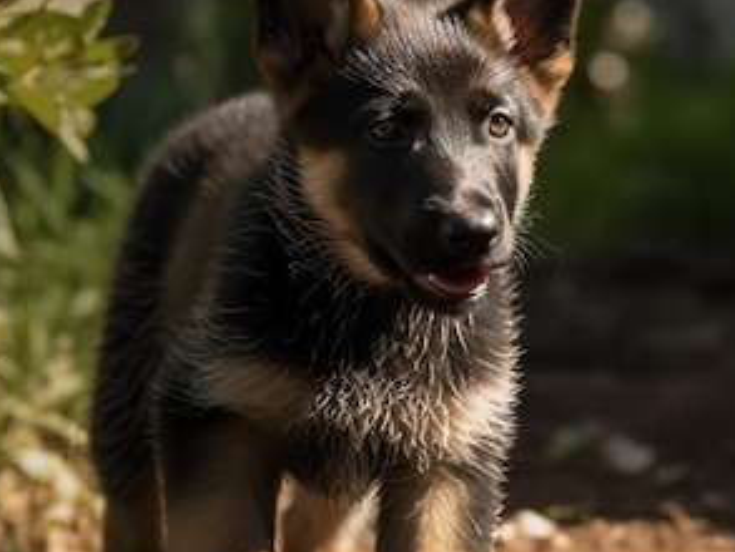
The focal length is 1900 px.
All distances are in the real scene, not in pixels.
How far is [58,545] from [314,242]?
159 centimetres

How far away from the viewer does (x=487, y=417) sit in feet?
12.2

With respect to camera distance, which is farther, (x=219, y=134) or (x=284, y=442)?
(x=219, y=134)

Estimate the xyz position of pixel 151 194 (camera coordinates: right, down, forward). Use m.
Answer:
(-0.54, -0.20, 4.80)

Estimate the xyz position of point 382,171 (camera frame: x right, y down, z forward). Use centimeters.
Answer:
(3, -20, 362)

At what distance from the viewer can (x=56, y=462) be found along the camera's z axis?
5178 mm

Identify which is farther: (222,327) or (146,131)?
(146,131)

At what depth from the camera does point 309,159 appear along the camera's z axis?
3798mm

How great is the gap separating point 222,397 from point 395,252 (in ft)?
1.40

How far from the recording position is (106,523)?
14.2 ft

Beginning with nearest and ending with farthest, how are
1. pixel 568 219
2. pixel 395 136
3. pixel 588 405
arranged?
pixel 395 136, pixel 588 405, pixel 568 219

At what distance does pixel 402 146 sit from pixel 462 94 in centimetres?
17

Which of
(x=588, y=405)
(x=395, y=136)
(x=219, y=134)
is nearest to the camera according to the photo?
(x=395, y=136)

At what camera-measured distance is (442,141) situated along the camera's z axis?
362 cm

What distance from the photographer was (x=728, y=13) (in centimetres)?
1286

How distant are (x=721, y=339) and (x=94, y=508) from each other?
3187mm

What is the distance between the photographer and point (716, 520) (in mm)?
4954

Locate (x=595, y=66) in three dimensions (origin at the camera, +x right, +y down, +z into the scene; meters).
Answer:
(1.33, -1.22, 11.06)

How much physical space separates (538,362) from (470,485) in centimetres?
372

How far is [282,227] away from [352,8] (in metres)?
0.46

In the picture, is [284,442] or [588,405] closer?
[284,442]

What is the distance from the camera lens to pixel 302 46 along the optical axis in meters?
3.87

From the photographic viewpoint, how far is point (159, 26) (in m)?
10.6
